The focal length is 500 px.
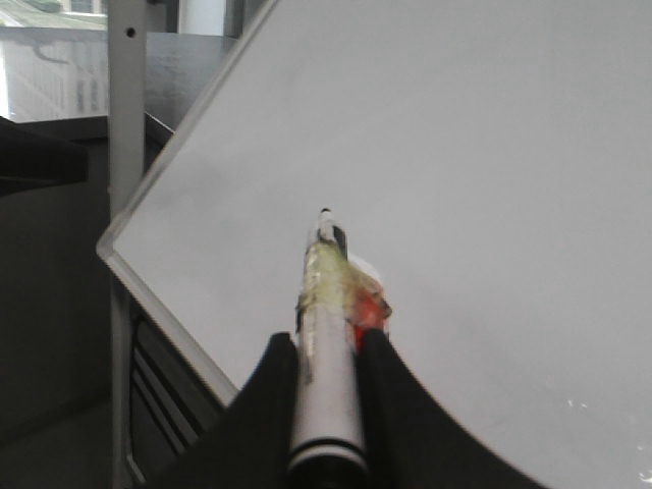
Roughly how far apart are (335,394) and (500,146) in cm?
35.9

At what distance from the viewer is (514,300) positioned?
1.222ft

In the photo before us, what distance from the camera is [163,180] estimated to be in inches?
23.55

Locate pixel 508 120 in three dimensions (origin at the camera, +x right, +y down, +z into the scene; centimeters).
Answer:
(14.8, -9.4, 41.5)

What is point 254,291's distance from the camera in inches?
19.20

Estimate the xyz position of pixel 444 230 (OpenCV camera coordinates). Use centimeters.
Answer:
(9.5, -0.3, 41.4)

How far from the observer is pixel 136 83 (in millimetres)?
549

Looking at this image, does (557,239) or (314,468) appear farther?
(557,239)

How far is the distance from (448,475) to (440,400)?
33.3 cm

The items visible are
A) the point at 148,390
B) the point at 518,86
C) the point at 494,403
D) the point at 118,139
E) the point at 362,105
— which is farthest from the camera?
the point at 148,390

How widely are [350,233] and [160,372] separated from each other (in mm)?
352

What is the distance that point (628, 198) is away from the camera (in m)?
0.356

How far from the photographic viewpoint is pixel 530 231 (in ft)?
1.252

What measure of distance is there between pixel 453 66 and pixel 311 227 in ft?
0.647

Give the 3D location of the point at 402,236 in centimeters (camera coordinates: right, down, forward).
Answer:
(6.3, 0.2, 43.1)

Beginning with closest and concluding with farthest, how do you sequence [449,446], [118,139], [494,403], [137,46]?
[449,446] < [494,403] < [137,46] < [118,139]

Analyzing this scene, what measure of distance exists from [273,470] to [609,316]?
33.9 cm

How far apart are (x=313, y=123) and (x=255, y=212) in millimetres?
110

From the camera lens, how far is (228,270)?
1.674ft

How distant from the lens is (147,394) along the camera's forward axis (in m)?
0.682

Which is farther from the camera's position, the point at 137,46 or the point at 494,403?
the point at 137,46

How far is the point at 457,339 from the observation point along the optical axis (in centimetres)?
38.3

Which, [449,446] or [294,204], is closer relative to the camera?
[449,446]
